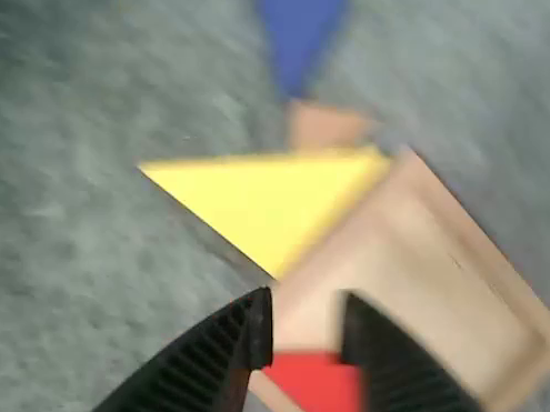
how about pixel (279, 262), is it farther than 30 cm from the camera No
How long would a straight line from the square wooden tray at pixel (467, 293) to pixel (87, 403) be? 17.3 cm
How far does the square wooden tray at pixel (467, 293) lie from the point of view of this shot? 22.6 cm
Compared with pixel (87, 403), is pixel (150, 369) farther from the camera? No
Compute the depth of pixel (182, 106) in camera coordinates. 20.8 cm
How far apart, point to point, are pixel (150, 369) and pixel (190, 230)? 11.5 cm
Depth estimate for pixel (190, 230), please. 21.2 cm
